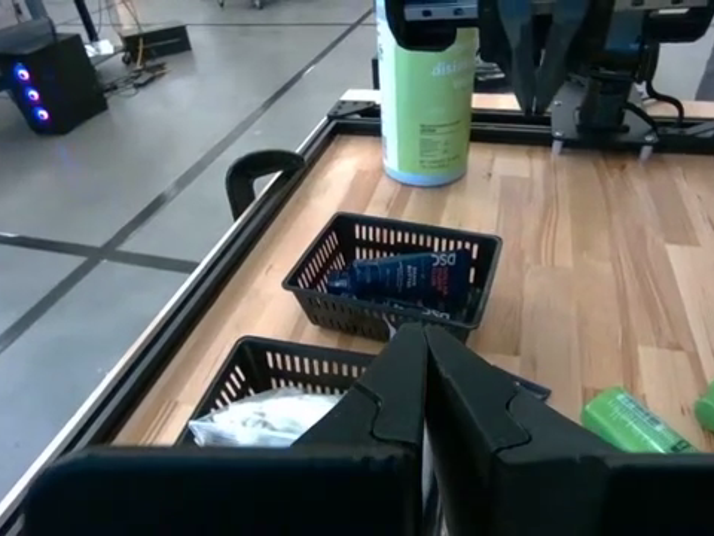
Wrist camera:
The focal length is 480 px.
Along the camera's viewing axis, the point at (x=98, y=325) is 174.1 centimeters out.
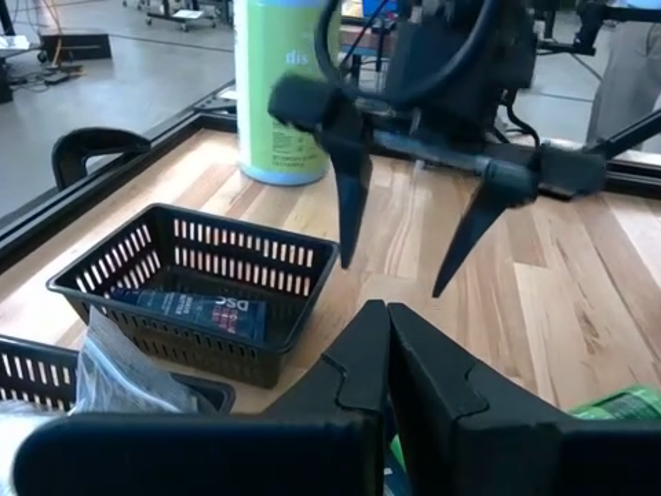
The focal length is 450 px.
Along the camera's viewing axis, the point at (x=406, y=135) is 25.3 centimeters out.
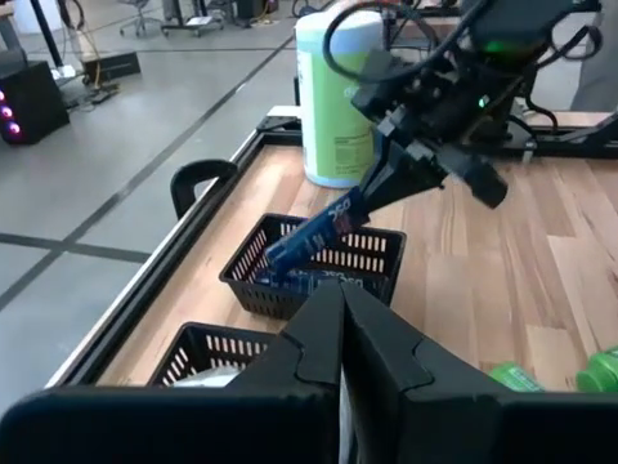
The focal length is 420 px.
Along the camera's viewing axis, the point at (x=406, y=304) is 41.0 centimeters out.
